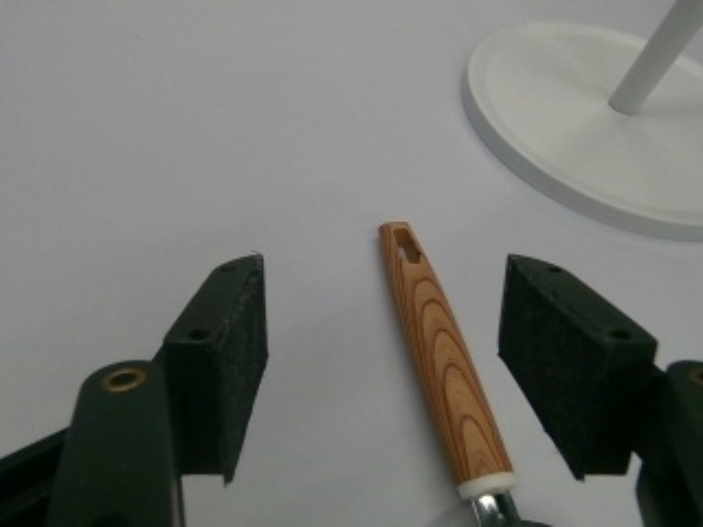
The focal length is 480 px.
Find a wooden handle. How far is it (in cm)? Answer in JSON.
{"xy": [462, 413], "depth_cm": 16.5}
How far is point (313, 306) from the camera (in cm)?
20.6
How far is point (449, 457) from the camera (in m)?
0.163
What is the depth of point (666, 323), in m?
0.223
